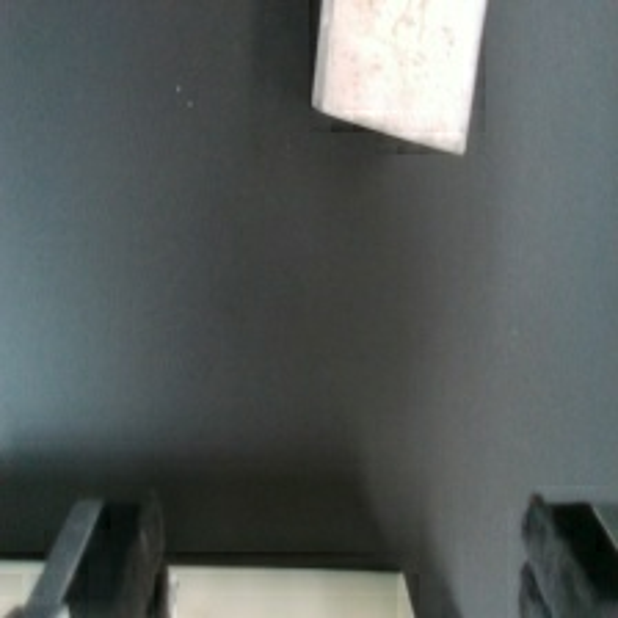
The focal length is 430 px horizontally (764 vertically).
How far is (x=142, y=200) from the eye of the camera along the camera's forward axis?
0.387ft

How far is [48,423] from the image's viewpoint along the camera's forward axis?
0.12 metres

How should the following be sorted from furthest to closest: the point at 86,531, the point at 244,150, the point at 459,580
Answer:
the point at 459,580 → the point at 244,150 → the point at 86,531

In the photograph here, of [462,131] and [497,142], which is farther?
[497,142]

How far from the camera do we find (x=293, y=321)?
126mm

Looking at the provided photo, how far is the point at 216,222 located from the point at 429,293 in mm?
62

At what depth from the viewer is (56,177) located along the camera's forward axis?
4.55 inches

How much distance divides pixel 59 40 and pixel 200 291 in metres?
0.05

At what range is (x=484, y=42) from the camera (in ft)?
0.39

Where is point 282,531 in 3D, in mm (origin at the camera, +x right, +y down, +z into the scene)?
(-9, 40, 135)

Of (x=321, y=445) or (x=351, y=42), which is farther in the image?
(x=321, y=445)

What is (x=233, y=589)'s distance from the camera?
131 mm

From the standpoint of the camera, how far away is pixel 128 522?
0.07m

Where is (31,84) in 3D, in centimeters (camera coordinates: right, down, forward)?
(-7.2, -3.2, 11.2)

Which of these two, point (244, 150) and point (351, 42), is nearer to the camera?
point (351, 42)

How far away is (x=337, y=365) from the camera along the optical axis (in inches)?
5.07

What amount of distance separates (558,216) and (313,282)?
7.2 centimetres

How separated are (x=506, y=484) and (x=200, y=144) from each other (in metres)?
0.11

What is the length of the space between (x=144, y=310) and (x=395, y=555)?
0.09 m

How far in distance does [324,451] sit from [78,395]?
7.1 cm

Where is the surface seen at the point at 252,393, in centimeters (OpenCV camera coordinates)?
(-1.8, 1.5, 12.8)

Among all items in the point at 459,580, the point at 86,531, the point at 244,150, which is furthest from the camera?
the point at 459,580

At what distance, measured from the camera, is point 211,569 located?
135 millimetres
